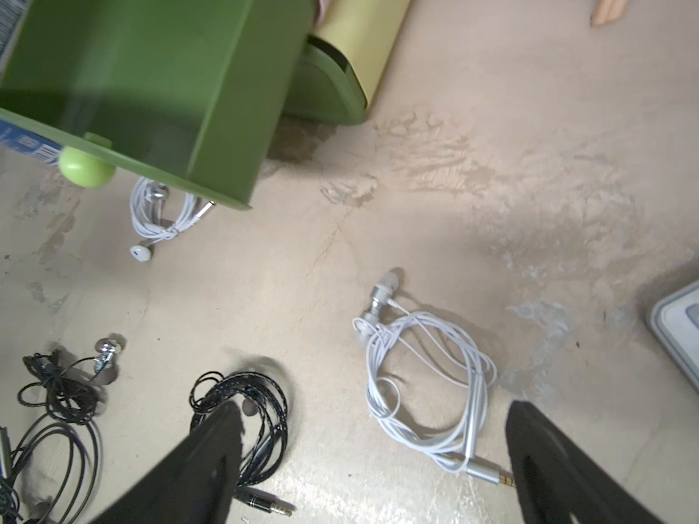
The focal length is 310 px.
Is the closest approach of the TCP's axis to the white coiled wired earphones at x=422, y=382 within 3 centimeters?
no

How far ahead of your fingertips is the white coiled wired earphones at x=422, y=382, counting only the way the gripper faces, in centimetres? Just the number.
7.3

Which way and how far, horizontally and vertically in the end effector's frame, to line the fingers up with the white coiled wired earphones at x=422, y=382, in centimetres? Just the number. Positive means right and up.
(2.7, -6.8)

